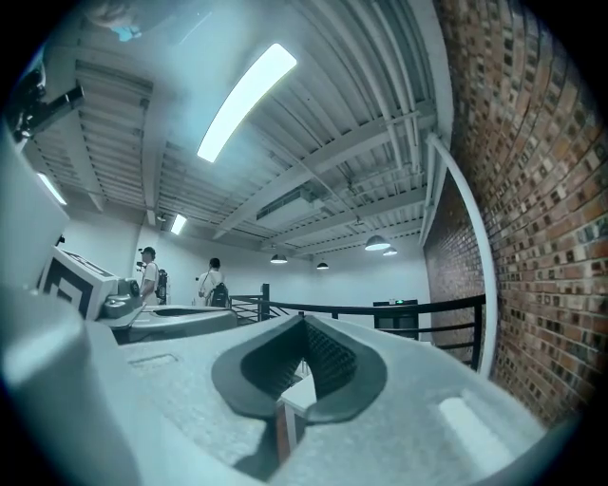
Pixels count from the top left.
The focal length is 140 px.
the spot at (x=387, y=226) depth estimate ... 14.5ft
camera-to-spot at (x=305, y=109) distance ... 4.0ft
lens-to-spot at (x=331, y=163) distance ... 5.4ft
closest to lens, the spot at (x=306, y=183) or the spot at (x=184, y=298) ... the spot at (x=306, y=183)
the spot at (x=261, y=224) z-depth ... 10.8ft
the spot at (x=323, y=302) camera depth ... 21.7ft
